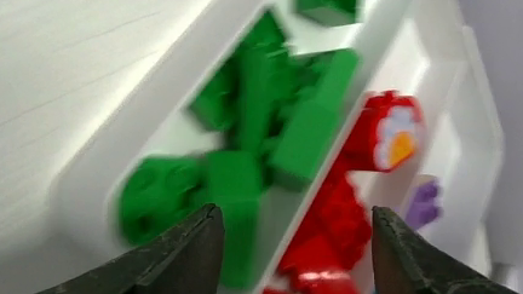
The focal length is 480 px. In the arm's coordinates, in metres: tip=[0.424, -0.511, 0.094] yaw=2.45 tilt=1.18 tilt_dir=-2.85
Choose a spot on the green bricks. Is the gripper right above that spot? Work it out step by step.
Green bricks: pixel (263, 110)
Spot straight below the gripper: (157, 202)
Error right in the picture ≈ 0.027 m
Error up in the picture ≈ 0.038 m
Picture right, in the arm's axes = (cos(yaw), sin(yaw)) = (cos(2.45), sin(2.45)) = (-0.770, 0.638)
Picture up, in the arm's axes = (-sin(yaw), cos(yaw)) = (-0.638, -0.770)
Move = error right × picture right + error up × picture up = 0.027 × (-0.770, 0.638) + 0.038 × (-0.638, -0.770) = (-0.045, -0.012) m
New position = tip + move = (0.424, -0.511) + (-0.045, -0.012) = (0.379, -0.523) m
Distance to move = √((-0.045)² + (-0.012)²) = 0.047 m
Lined up (within 0.02 m)? 0.047 ≥ 0.02, so no
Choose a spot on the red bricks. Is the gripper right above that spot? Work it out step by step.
Red bricks: pixel (322, 243)
Spot straight below the gripper: (157, 202)
Error right in the picture ≈ 0.063 m
Error up in the picture ≈ -0.022 m
Picture right, in the arm's axes = (cos(yaw), sin(yaw)) = (cos(2.45), sin(2.45)) = (-0.770, 0.638)
Picture up, in the arm's axes = (-sin(yaw), cos(yaw)) = (-0.638, -0.770)
Move = error right × picture right + error up × picture up = 0.063 × (-0.770, 0.638) + (-0.022) × (-0.638, -0.770) = (-0.034, 0.057) m
New position = tip + move = (0.424, -0.511) + (-0.034, 0.057) = (0.390, -0.454) m
Distance to move = √((-0.034)² + 0.057²) = 0.066 m
Lined up (within 0.02 m)? 0.066 ≥ 0.02, so no
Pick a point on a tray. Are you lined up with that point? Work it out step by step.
Tray: pixel (177, 74)
Spot straight below the gripper: (157, 202)
Error right in the picture ≈ -0.008 m, ignoring height (the point only appears right of the landing spot because of the viewpoint)
Error up in the picture ≈ 0.048 m
Picture right, in the arm's axes = (cos(yaw), sin(yaw)) = (cos(2.45), sin(2.45)) = (-0.770, 0.638)
Picture up, in the arm's axes = (-sin(yaw), cos(yaw)) = (-0.638, -0.770)
Move = error right × picture right + error up × picture up = -0.008 × (-0.770, 0.638) + 0.048 × (-0.638, -0.770) = (-0.024, -0.042) m
New position = tip + move = (0.424, -0.511) + (-0.024, -0.042) = (0.400, -0.553) m
Distance to move = √((-0.024)² + (-0.042)²) = 0.048 m
Lined up (within 0.02 m)? 0.048 ≥ 0.02, so no
